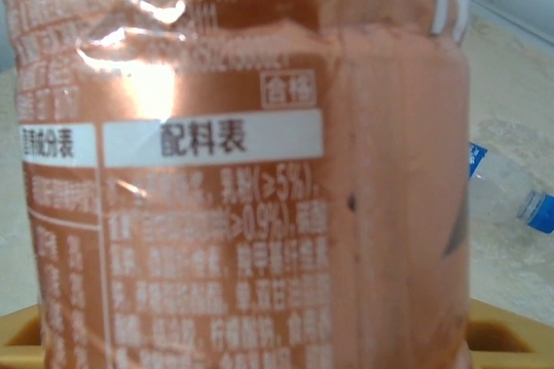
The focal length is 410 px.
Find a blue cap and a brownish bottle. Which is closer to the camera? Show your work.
Blue cap: at (550, 213), depth ~ 32.1 cm
Brownish bottle: at (242, 81), depth ~ 4.6 cm
Compare the depths: 4.6 < 32.1
Answer: brownish bottle
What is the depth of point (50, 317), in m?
0.052
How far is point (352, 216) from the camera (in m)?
0.047
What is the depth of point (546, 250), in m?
0.342
